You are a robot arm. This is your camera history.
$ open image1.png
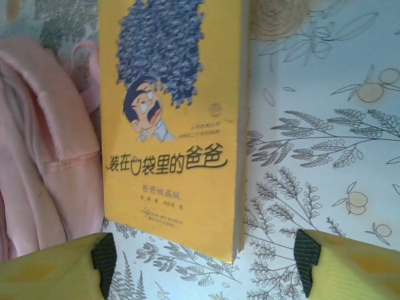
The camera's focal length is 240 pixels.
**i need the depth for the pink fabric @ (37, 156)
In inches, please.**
I'd say 8.1 inches.

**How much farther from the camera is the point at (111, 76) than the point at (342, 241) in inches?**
Roughly 5.4 inches farther from the camera.

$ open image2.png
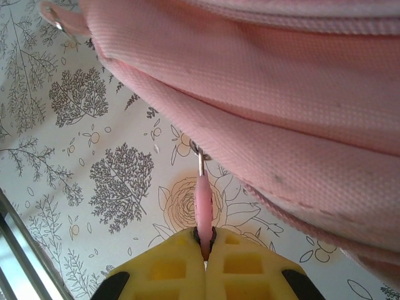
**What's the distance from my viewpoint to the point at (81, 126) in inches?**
Approximately 7.8 inches.

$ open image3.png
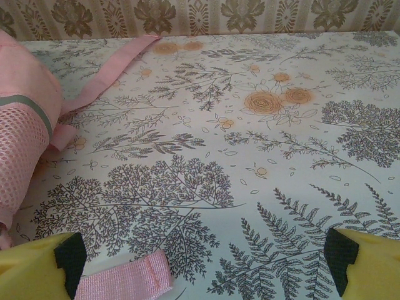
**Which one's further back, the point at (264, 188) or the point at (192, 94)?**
The point at (192, 94), by depth.

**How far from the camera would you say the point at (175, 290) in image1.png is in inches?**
The depth is 8.6 inches.

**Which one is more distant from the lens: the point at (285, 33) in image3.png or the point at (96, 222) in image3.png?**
Probably the point at (285, 33) in image3.png.

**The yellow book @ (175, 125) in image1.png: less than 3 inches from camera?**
no

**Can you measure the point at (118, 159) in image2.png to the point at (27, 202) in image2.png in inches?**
Close to 4.1 inches.

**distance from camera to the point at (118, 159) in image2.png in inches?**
The depth is 7.1 inches.

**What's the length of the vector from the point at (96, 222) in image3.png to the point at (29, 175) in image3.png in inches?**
They're about 2.2 inches apart.

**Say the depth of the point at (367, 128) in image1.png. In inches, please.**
Looks like 5.3 inches.

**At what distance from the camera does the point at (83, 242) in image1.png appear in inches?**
Its depth is about 3.2 inches.

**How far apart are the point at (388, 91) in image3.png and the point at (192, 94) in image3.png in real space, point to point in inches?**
About 8.6 inches apart.

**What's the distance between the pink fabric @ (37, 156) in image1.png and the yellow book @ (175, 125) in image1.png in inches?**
It's about 4.9 inches.

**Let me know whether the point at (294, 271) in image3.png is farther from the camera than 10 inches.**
no

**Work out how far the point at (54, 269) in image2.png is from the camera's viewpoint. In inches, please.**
The depth is 7.4 inches.

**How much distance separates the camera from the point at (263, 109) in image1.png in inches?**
Roughly 6.4 inches from the viewpoint.

